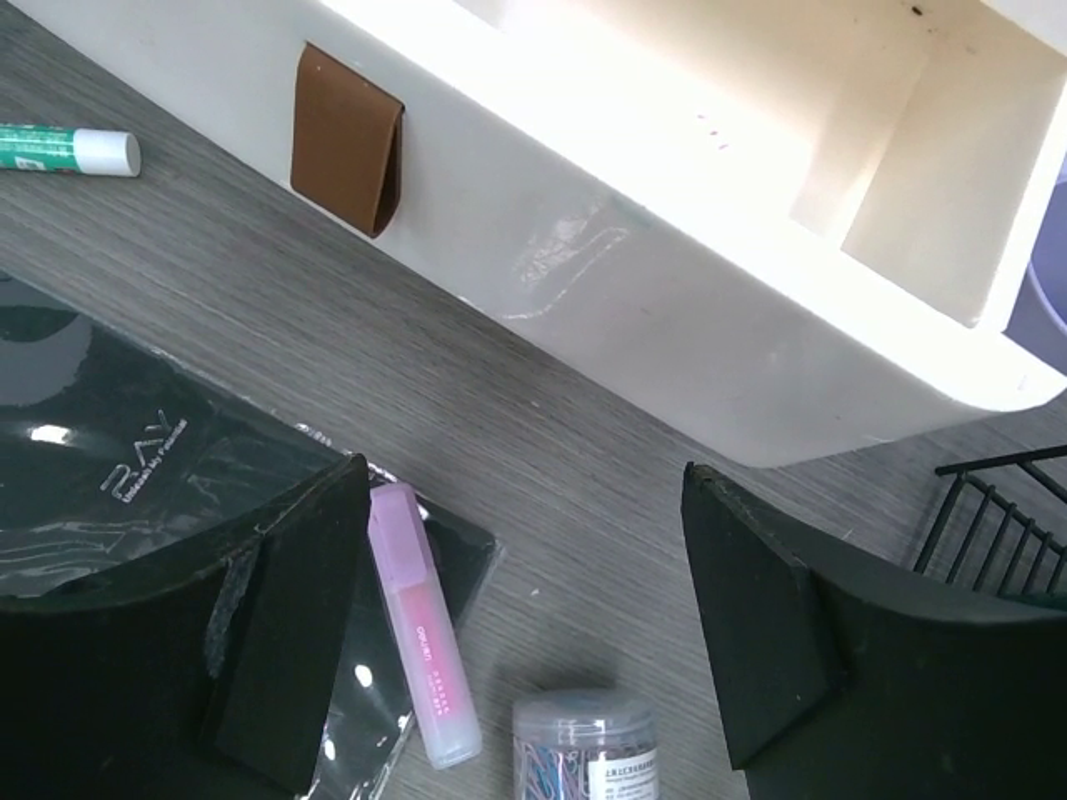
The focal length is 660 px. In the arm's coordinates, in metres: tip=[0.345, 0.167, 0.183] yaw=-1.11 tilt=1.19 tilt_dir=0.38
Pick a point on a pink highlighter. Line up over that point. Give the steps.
Pink highlighter: pixel (409, 579)
Going straight down, the gripper lands at: (454, 543)
Gap right in the picture ≈ -0.020 m
Gap up in the picture ≈ -0.017 m
Picture right, in the arm's axes = (cos(yaw), sin(yaw)) = (cos(-1.11), sin(-1.11)) = (0.445, -0.896)
Picture up, in the arm's axes = (-sin(yaw), cos(yaw)) = (0.896, 0.445)
Move = gap right × picture right + gap up × picture up = -0.020 × (0.445, -0.896) + (-0.017) × (0.896, 0.445) = (-0.024, 0.010) m
New position = tip + move = (0.345, 0.167) + (-0.024, 0.010) = (0.321, 0.177) m
Length of the move = √((-0.024)² + 0.010²) = 0.026 m
Lined up before the move (within 0.02 m)? 0.026 ≥ 0.02, so no
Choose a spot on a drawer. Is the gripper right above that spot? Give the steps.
Drawer: pixel (761, 212)
Going straight down, the gripper lands at: (454, 543)
Gap right in the picture ≈ 0.027 m
Gap up in the picture ≈ 0.035 m
Picture right, in the arm's axes = (cos(yaw), sin(yaw)) = (cos(-1.11), sin(-1.11)) = (0.445, -0.896)
Picture up, in the arm's axes = (-sin(yaw), cos(yaw)) = (0.896, 0.445)
Move = gap right × picture right + gap up × picture up = 0.027 × (0.445, -0.896) + 0.035 × (0.896, 0.445) = (0.043, -0.009) m
New position = tip + move = (0.345, 0.167) + (0.043, -0.009) = (0.388, 0.158) m
Length of the move = √(0.043² + (-0.009)²) = 0.044 m
Lined up (within 0.02 m)? 0.044 ≥ 0.02, so no
